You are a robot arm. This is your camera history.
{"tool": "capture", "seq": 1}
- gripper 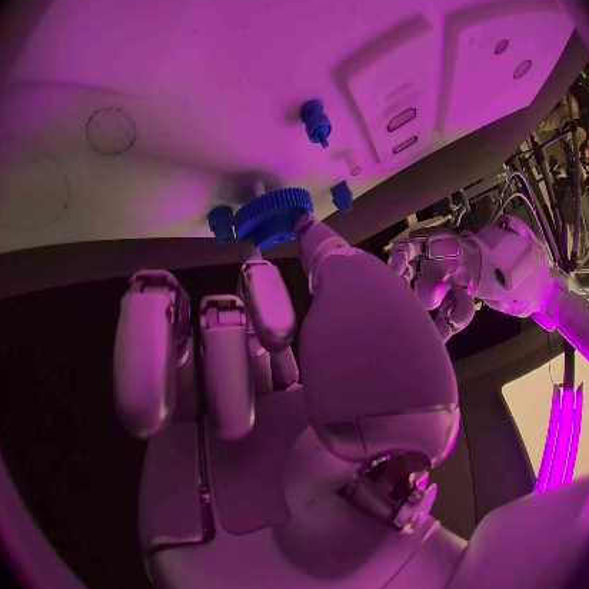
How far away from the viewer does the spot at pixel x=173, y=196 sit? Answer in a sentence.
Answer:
From the viewpoint of this photo, the spot at pixel x=173, y=196 is 10.5 cm away.
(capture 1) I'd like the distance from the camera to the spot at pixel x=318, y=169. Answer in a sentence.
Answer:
Relative to the camera, the spot at pixel x=318, y=169 sits at a depth of 14.4 cm.
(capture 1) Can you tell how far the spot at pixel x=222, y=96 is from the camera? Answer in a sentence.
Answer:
The depth of the spot at pixel x=222, y=96 is 6.2 cm.
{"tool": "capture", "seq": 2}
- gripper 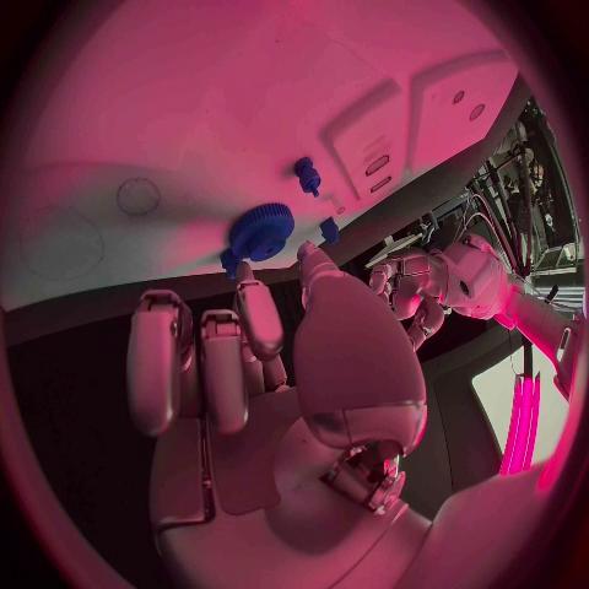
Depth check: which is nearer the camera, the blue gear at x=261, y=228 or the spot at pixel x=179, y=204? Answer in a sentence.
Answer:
In the depth comparison of the blue gear at x=261, y=228 and the spot at pixel x=179, y=204, the closer one is the spot at pixel x=179, y=204.
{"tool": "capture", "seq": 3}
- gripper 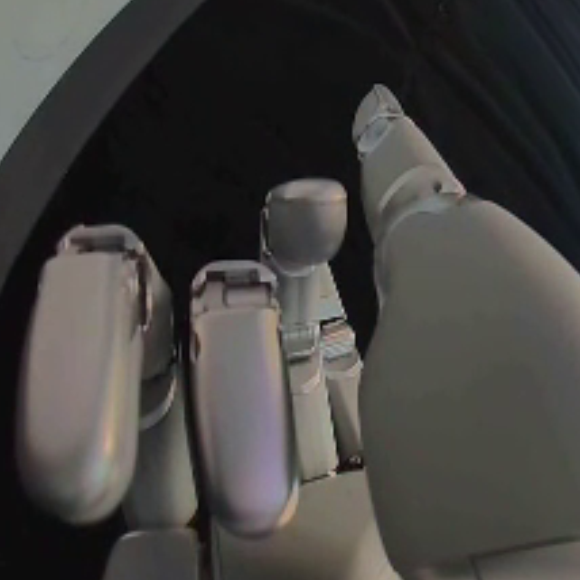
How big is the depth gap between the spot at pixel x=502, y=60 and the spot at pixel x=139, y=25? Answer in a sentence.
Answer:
The additional distance from the camera to the spot at pixel x=502, y=60, beyond the spot at pixel x=139, y=25, is 70.9 cm.
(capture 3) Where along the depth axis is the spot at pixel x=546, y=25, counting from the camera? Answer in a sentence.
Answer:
The z-distance from the camera to the spot at pixel x=546, y=25 is 119.9 cm.
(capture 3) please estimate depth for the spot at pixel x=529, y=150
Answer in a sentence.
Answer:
The spot at pixel x=529, y=150 has a depth from the camera of 95.8 cm.
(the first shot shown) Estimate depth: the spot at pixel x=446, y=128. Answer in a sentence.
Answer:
Relative to the camera, the spot at pixel x=446, y=128 sits at a depth of 10.9 cm.
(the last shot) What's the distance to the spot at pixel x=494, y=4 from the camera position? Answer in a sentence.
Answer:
Relative to the camera, the spot at pixel x=494, y=4 sits at a depth of 107.8 cm.
